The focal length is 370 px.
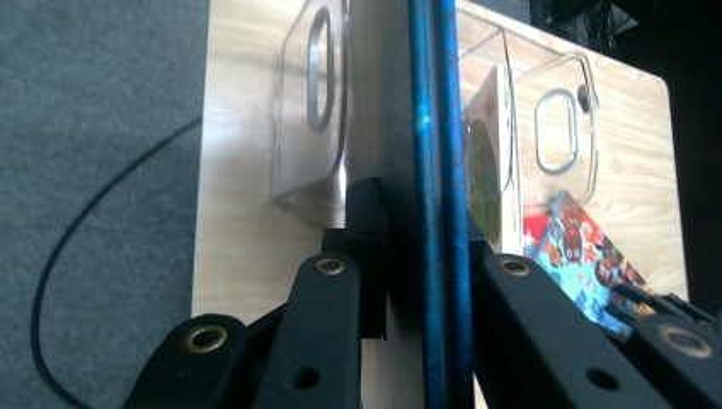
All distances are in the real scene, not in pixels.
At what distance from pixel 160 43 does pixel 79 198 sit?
41.8 cm

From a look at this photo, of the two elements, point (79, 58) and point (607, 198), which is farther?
point (79, 58)

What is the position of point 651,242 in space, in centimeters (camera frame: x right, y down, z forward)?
(48.9, 6.4, 61.7)

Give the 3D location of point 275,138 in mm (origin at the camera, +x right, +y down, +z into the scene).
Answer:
(-79, -60, 339)

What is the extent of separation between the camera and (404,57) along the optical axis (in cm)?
7.3

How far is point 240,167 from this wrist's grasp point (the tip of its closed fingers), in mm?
243

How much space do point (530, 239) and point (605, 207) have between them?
19.6 cm

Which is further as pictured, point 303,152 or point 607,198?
point 607,198

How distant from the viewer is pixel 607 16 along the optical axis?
1.603m

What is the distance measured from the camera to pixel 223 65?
12.79 inches

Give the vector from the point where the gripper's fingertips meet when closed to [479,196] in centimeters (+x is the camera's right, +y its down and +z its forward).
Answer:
(9.4, -0.9, 21.2)

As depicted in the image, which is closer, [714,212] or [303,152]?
[303,152]

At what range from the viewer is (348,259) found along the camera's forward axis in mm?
79

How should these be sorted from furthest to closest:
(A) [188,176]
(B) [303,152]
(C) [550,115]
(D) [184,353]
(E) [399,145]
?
(A) [188,176], (C) [550,115], (B) [303,152], (E) [399,145], (D) [184,353]

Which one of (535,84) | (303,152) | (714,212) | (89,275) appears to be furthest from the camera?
(714,212)

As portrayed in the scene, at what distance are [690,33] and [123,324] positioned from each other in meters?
1.880

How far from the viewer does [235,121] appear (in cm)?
32.5

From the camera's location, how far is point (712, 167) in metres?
1.092

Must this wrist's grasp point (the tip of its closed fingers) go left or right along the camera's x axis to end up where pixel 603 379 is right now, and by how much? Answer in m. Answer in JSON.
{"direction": "right", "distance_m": 0.024}

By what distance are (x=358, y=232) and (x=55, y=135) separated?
97.6cm

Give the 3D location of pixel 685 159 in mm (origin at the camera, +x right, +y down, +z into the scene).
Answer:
(1028, -143, 1162)

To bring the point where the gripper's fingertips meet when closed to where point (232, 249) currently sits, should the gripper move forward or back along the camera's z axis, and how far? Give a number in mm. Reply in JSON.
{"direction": "forward", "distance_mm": 202}

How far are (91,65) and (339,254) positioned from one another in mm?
1022

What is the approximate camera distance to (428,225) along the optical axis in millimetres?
66

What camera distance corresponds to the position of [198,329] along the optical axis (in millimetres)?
61

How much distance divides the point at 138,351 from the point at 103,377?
0.078 m

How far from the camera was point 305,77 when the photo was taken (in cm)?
34.6
